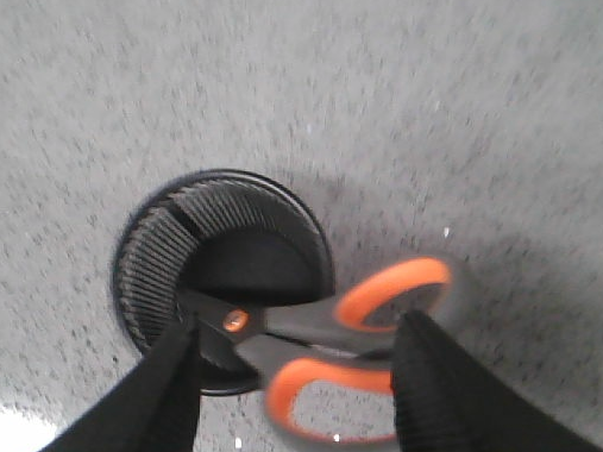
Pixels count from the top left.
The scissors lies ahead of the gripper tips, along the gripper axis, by 7 cm.
